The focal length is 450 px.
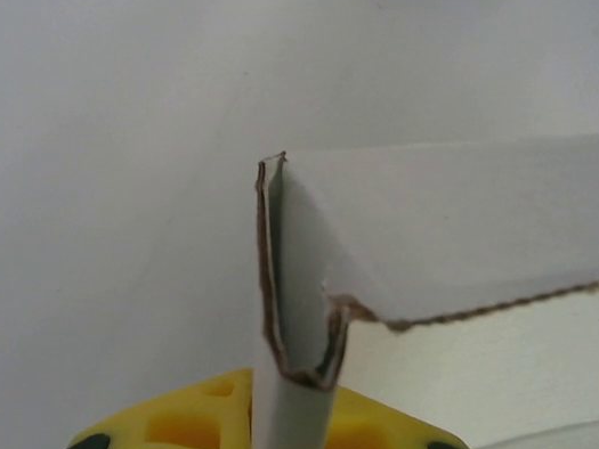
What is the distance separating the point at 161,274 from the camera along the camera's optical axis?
27.3 centimetres

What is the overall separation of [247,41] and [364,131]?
0.102 metres

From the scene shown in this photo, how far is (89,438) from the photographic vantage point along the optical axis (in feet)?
0.214

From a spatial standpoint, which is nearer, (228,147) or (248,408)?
(248,408)

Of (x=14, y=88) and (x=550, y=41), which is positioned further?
(x=14, y=88)

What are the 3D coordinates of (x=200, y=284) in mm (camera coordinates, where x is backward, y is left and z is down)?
(-268, 60, 36)

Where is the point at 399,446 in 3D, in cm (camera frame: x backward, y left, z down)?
(-6.5, -1.4, 3.2)

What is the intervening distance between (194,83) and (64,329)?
18.1cm

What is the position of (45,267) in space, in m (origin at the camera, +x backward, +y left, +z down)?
(-0.287, 0.169, 0.028)

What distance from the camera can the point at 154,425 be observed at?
67mm

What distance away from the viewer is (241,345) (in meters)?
0.257

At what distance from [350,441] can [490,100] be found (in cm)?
23.9

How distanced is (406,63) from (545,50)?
0.077m

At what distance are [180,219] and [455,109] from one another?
6.99 inches

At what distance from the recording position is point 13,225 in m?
0.298

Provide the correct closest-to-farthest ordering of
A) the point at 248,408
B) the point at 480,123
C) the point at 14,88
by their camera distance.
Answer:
1. the point at 248,408
2. the point at 480,123
3. the point at 14,88

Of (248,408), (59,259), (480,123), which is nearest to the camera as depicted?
(248,408)

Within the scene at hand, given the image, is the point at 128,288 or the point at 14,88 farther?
the point at 14,88

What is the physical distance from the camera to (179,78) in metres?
0.298

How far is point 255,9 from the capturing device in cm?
29.9

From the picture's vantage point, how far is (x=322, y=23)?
28.9 cm

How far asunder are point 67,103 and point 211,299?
0.586 ft

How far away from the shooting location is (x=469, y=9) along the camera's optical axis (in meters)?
0.275
